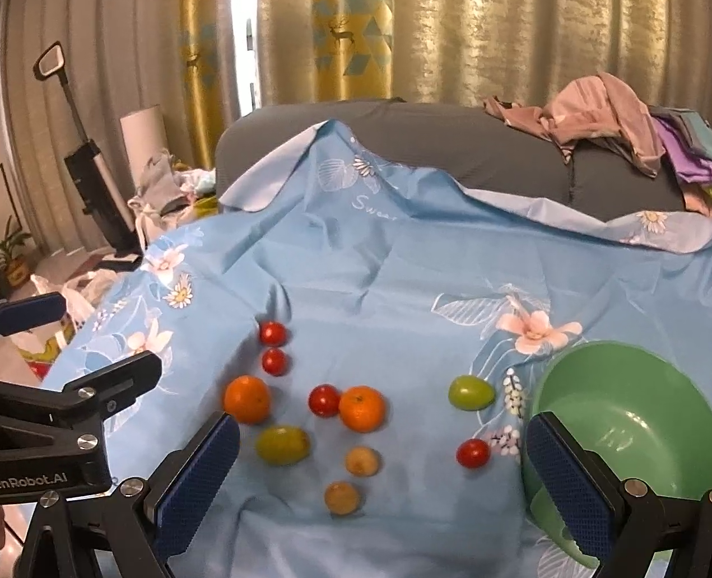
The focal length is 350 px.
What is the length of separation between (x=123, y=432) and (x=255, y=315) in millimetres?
206

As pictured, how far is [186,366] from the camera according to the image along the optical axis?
36.2 cm

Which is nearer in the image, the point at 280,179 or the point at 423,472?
the point at 423,472

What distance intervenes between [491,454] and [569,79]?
110.2 cm

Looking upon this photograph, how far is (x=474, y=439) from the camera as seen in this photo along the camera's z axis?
10.00 inches

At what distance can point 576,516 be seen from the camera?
5.9 centimetres

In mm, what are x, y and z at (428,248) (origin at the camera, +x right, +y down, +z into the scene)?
(115, -65, 538)

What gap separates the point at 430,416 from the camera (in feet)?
0.99

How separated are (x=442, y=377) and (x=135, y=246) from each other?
1485mm

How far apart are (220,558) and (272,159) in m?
0.66

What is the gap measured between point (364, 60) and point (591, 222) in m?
0.81

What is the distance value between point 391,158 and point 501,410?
486 millimetres

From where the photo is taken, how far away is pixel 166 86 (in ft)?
3.30

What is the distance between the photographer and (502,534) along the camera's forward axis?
6.93 inches

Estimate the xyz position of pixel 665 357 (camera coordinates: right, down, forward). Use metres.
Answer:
(0.412, 0.083, 0.316)

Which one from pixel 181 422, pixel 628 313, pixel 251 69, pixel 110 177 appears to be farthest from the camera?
pixel 110 177

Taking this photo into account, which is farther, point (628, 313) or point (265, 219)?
point (265, 219)

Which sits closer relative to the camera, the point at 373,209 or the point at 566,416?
the point at 566,416

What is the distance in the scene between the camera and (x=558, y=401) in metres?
0.27

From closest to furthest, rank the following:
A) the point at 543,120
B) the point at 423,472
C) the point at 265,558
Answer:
the point at 265,558, the point at 423,472, the point at 543,120

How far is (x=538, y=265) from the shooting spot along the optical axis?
476mm

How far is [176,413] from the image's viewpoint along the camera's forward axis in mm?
308

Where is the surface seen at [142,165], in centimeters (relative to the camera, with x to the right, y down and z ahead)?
(-76.3, -44.8, 100.0)
